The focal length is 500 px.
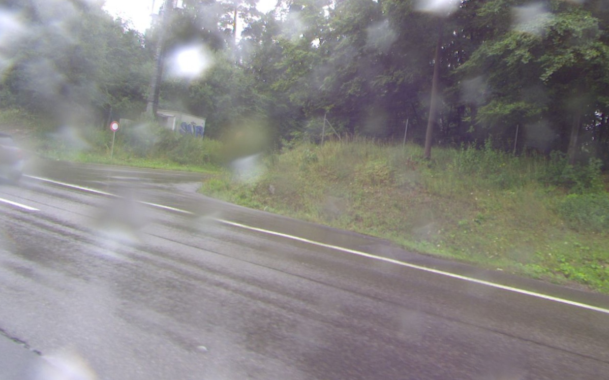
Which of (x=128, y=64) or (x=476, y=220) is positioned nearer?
(x=476, y=220)

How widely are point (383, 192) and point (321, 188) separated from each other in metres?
2.30

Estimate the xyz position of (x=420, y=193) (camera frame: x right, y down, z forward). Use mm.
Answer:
(3716, 114, 15710)

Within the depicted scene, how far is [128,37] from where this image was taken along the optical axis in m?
59.5

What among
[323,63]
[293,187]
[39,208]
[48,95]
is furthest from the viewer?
[48,95]

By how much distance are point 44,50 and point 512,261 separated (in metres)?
35.5

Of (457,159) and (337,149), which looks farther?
(337,149)

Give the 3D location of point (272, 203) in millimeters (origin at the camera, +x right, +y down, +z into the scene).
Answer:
(-1052, 457, 17644)

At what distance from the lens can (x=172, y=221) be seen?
1165 cm

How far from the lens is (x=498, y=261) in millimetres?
10938

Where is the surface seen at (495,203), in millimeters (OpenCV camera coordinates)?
(5591, 392, 14092)

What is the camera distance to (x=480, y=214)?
13668 millimetres

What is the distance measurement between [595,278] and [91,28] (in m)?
40.3

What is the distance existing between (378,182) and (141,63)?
5176 cm

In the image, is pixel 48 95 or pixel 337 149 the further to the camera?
pixel 48 95

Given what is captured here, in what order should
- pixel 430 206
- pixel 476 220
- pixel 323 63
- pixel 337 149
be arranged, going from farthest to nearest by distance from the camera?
pixel 323 63
pixel 337 149
pixel 430 206
pixel 476 220

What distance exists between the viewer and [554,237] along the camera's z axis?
478 inches

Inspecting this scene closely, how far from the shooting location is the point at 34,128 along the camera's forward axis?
37.1 meters

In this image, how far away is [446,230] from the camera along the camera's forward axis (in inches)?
531

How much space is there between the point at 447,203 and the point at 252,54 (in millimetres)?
51734

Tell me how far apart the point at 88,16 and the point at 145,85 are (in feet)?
35.5

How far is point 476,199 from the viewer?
1458cm

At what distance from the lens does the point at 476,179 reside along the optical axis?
16651 millimetres
